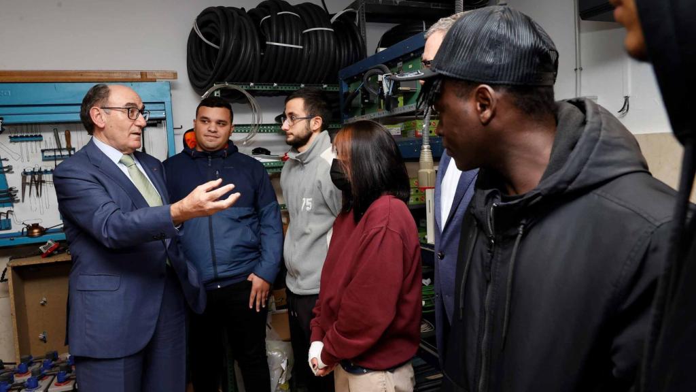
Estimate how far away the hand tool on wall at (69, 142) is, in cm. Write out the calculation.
Edges: (66, 129), (69, 155)
True span: about 19.3 cm
Apparent span = sqrt((69 - 66)^2 + (155 - 129)^2) = 26 px
Focal length: about 450 px
Distance from the camera = focal length * true span / apparent span = 450 * 19.3 / 26 = 334.0 cm
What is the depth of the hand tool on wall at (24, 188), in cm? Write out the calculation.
Edges: (24, 171), (23, 202)
True span: about 22.5 cm
Apparent span = sqrt((24 - 23)^2 + (202 - 171)^2) = 31 px
Distance from the camera = focal length * true span / apparent span = 450 * 22.5 / 31 = 326.6 cm
